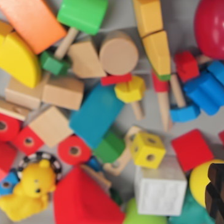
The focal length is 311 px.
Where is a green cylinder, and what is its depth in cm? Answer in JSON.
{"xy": [82, 8], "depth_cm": 32.2}
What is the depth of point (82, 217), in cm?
37.0
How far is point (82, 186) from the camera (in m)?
0.40
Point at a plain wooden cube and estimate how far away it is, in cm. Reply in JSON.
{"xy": [50, 125], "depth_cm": 39.6}
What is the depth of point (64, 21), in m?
0.34
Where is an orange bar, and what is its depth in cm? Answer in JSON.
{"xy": [25, 7], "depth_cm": 33.9}
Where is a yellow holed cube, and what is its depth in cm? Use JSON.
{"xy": [147, 150], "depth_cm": 38.8}
